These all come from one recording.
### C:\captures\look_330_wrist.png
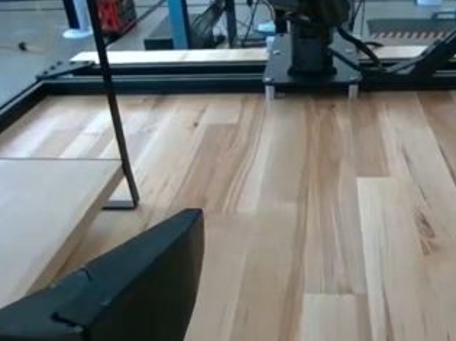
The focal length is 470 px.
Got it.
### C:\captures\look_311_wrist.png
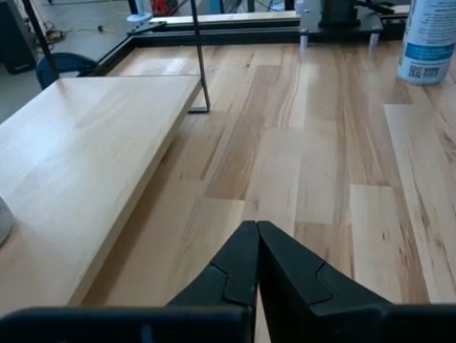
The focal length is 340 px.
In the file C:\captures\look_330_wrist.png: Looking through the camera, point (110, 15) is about 3651 millimetres away.
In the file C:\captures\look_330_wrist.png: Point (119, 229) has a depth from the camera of 407 millimetres.
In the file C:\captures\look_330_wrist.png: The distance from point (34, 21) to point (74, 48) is 1004 millimetres.
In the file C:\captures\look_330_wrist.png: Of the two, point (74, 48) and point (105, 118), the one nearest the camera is point (105, 118).
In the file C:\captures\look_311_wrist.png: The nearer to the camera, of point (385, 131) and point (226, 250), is point (226, 250).
